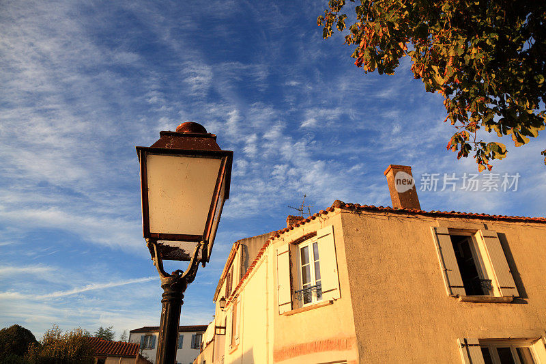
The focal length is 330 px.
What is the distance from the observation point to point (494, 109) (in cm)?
541

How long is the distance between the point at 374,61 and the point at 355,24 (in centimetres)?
141

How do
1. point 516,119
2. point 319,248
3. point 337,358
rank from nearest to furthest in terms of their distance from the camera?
point 516,119, point 337,358, point 319,248

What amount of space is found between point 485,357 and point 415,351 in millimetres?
2068

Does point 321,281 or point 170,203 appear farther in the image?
point 321,281

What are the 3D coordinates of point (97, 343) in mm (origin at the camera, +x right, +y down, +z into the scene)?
(-17409, 16085, 32875)

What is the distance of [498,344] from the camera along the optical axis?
845 cm

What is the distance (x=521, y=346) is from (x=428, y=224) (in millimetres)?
3719

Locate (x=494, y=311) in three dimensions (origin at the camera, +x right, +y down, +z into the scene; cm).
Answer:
(579, 337, 865)

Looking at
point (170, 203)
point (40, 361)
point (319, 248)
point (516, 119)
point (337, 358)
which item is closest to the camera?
point (170, 203)

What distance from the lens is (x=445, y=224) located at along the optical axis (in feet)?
32.5

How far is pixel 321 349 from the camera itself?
27.3ft

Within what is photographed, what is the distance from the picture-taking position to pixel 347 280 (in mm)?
8562

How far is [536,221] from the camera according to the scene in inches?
410

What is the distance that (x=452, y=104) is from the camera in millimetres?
5785

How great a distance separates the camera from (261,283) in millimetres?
11711

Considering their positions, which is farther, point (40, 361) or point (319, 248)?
point (40, 361)

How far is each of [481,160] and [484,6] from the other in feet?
8.29

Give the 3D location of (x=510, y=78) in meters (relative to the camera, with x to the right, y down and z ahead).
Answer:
(3.77, -1.63, 5.24)

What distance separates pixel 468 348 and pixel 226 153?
8.80 m

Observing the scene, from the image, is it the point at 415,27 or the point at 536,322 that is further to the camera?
the point at 536,322

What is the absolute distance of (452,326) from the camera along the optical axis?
27.3ft

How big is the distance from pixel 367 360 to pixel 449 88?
6086mm
